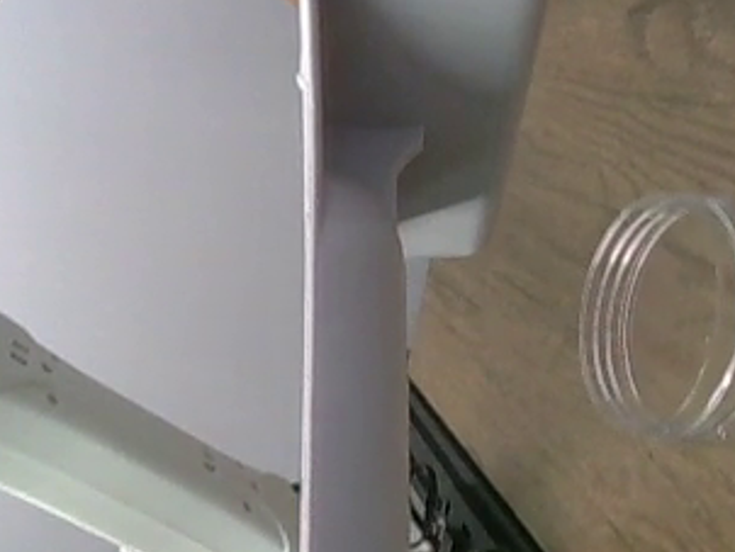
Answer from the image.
The estimated depth of the spot at column 62, row 300 from the camera is 74 cm.
In camera coordinates, the spot at column 563, row 195 has a depth of 55 cm.
The photo places the spot at column 731, row 222 at a depth of 23 cm.
From the look of it, the spot at column 663, row 64 is 47 cm from the camera.
Relative to the camera, the spot at column 88, row 27 is deeper than the spot at column 79, row 477 by 27 cm.
The range from the camera to the spot at column 716, row 166 is 42 cm.
